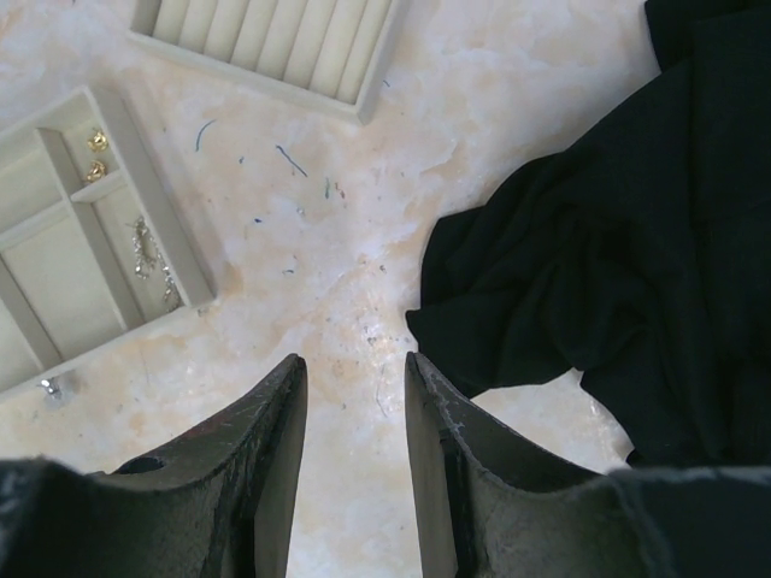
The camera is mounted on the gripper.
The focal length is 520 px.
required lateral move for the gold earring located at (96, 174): left
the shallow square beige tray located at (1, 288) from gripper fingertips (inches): 10.7
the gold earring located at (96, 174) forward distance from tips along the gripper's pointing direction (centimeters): 16.8
